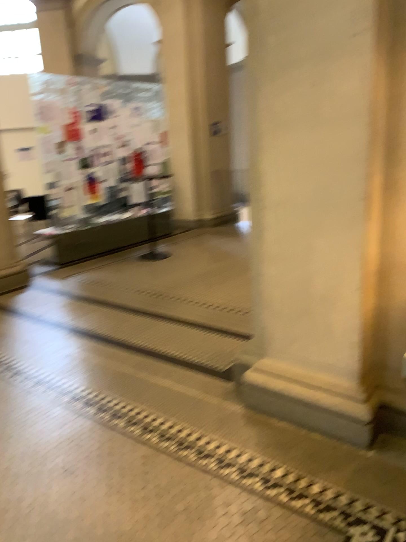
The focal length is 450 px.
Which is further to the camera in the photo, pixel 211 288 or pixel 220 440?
pixel 211 288

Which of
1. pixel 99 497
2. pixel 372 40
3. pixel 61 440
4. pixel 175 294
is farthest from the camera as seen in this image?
pixel 175 294

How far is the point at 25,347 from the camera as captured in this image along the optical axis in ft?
11.8

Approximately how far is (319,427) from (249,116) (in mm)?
1623

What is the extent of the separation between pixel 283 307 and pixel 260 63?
120cm

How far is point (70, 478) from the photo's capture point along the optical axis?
84.3 inches

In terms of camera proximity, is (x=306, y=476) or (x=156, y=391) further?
(x=156, y=391)

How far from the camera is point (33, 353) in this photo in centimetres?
349

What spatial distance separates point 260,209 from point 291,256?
0.29 metres

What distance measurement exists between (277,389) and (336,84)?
60.2 inches

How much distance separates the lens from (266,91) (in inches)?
84.3

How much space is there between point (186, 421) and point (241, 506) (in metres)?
0.68

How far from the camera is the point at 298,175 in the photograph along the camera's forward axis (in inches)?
84.9

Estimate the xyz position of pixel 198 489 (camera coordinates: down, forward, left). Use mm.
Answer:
(984, 2029, 23)

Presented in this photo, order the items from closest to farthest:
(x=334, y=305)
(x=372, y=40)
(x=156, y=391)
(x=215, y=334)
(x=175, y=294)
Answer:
1. (x=372, y=40)
2. (x=334, y=305)
3. (x=156, y=391)
4. (x=215, y=334)
5. (x=175, y=294)

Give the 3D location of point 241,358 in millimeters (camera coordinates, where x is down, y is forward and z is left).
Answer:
(599, 3070, -253)

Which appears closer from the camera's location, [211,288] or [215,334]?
[215,334]

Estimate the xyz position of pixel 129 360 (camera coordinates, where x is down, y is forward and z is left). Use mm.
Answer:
(662, 3314, 548)

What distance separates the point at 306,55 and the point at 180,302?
286 cm

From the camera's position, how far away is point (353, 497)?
193 cm

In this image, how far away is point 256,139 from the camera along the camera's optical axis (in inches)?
88.6

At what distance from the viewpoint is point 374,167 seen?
6.78 feet

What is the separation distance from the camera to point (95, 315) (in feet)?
13.9
